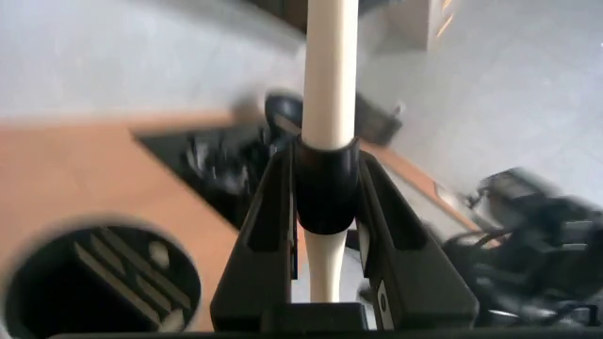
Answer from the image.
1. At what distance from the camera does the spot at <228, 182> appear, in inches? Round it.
31 in.
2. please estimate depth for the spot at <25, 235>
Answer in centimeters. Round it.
41 cm.
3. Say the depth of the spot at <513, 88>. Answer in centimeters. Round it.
179 cm.
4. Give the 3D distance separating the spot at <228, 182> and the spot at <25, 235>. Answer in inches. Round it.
17 in.
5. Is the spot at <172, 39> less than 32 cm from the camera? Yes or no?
No.
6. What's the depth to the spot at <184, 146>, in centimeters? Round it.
80 cm.
